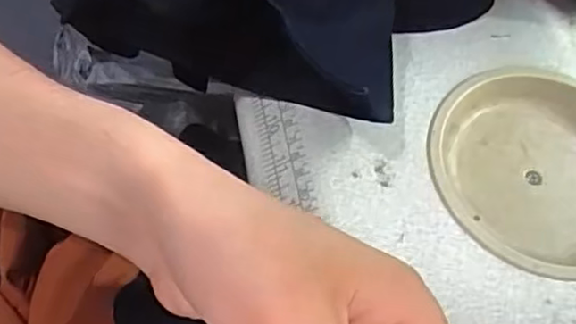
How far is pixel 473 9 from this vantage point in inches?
14.18

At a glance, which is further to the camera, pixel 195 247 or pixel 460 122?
pixel 460 122

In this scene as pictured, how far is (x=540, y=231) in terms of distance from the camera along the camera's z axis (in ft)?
1.12

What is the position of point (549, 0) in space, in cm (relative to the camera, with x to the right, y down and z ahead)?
(15.5, -9.6, 38.9)

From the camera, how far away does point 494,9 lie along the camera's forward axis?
390 mm

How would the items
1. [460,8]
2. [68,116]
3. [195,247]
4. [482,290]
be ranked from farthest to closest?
[460,8] > [482,290] > [68,116] > [195,247]

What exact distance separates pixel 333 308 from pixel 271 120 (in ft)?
0.59

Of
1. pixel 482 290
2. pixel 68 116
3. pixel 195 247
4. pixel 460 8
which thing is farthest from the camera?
pixel 460 8

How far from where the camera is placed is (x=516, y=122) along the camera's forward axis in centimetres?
37.0

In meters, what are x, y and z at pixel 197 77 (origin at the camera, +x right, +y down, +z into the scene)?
(-0.053, -0.049, 0.368)

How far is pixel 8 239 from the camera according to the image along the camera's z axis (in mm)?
351

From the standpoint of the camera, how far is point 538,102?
1.225ft

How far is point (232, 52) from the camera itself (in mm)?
328

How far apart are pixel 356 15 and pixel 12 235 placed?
0.732ft

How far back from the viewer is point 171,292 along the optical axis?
22.5 cm

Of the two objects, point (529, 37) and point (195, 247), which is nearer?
point (195, 247)

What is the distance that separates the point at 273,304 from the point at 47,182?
0.381 ft

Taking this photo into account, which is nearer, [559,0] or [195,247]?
[195,247]

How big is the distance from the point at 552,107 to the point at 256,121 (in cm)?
16.8

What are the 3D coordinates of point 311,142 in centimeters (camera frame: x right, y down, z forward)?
(1.2, -1.0, 33.9)

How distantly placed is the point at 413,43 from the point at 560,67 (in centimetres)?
8.4

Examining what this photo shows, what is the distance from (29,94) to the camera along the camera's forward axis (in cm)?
25.2

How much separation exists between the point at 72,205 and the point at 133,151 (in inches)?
1.81
